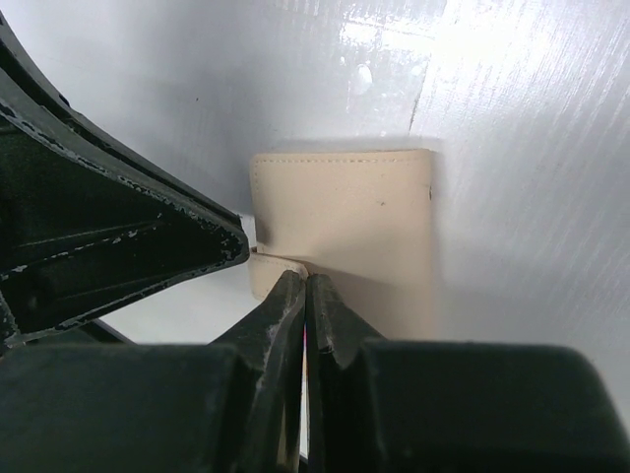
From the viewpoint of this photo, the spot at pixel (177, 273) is 0.14 m away.
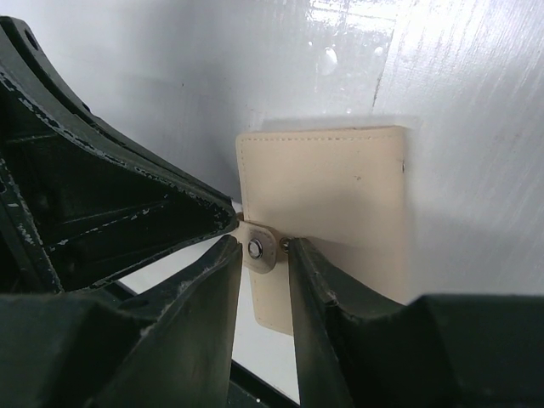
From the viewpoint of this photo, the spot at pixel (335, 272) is 0.10 m away.
